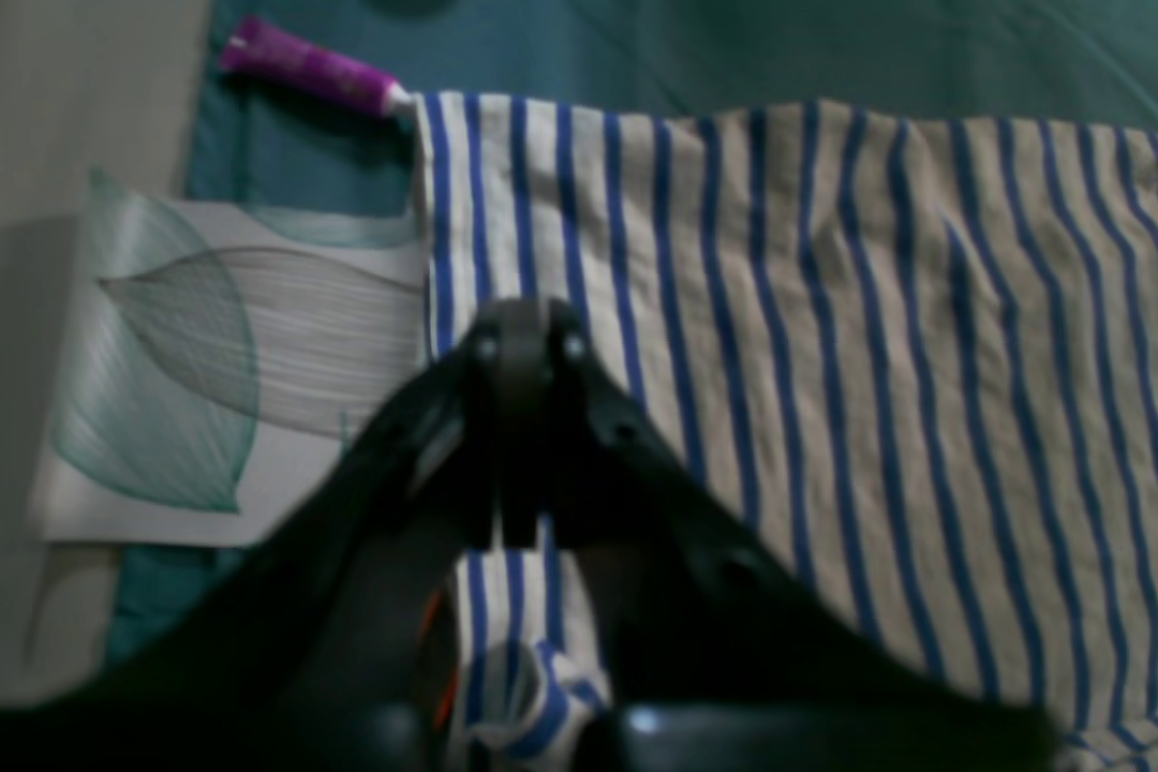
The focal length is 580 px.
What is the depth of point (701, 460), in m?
0.200
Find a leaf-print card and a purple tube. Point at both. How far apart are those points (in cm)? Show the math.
Leaf-print card: pixel (235, 366), depth ≈ 20.4 cm
Purple tube: pixel (312, 75), depth ≈ 21.7 cm
Difference across the image ≈ 11.2 cm
Depth difference = 21.7 − 20.4 = 1.3 cm
Straight-line distance = √(difference across the image² + depth difference²) = √(11.2² + 1.3²) = 11.3 cm
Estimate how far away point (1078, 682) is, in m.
0.190
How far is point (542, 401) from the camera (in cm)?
9.6
